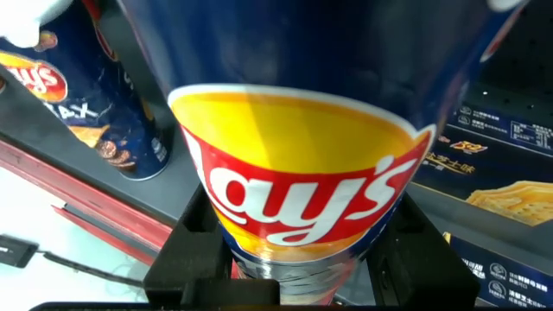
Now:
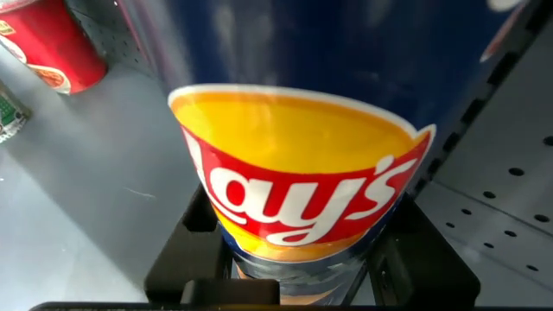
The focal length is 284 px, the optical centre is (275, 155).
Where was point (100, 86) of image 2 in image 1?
[100, 23]
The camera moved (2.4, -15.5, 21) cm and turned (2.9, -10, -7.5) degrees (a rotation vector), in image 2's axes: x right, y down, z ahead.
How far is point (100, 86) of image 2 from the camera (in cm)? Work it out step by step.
In image 1: (100, 23)
Lens distortion: small
Corrected for the turn = (100, 23) rotated by (-2.9, 10, 7.5) degrees = (181, 33)
Parallax in x = 181 - 100 = 81 px
Pixels from centre = 181 - 275 = -94 px
Depth = (focal length · move right - pixels from centre · move ahead) / parallax = (284 · 2.4 - (-94) · 21) / 81 = (681.6 - (-1974)) / 81 = 2655.6 / 81 = 32.8 cm
